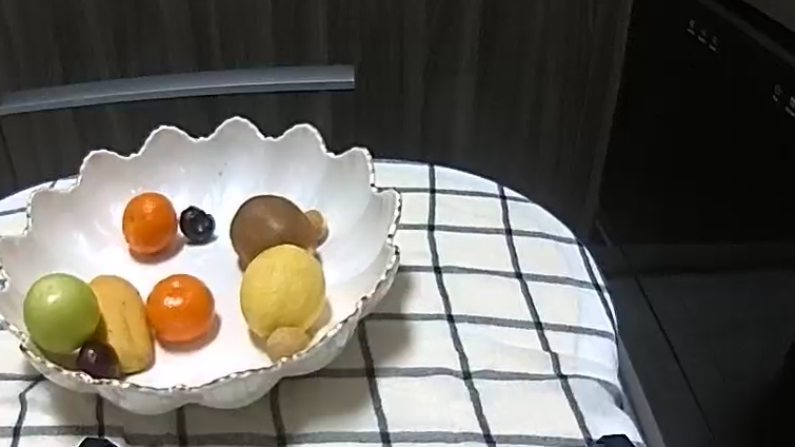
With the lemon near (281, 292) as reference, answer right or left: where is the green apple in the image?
left
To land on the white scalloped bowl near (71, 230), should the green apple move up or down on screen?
up
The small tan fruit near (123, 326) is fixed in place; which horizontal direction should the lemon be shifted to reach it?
left
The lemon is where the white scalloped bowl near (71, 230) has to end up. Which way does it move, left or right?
right
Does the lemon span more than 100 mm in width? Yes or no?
no
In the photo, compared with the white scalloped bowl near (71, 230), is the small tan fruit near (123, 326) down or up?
down
